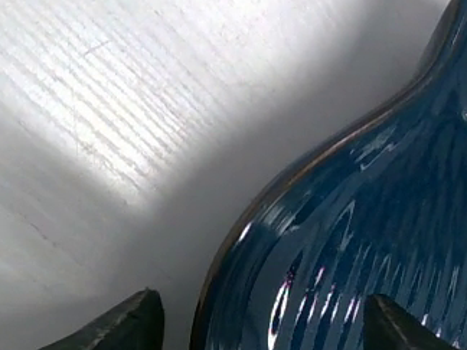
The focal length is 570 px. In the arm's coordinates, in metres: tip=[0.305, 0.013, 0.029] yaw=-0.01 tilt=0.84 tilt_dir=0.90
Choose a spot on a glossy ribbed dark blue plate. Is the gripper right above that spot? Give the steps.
Glossy ribbed dark blue plate: pixel (459, 203)
Spot straight below the gripper: (260, 305)
Error right in the image ≈ 0.069 m
Error up in the image ≈ 0.021 m
Image right, in the arm's axes = (cos(yaw), sin(yaw)) = (cos(-0.01), sin(-0.01)) = (1.000, -0.010)
Image up, in the arm's axes = (-sin(yaw), cos(yaw)) = (0.010, 1.000)
Move = error right × image right + error up × image up = 0.069 × (1.000, -0.010) + 0.021 × (0.010, 1.000) = (0.069, 0.020) m
Goal = tip + move = (0.305, 0.013) + (0.069, 0.020) = (0.374, 0.033) m
Distance to move = √(0.069² + 0.020²) = 0.072 m
Lined up (within 0.02 m)? 0.072 ≥ 0.02, so no
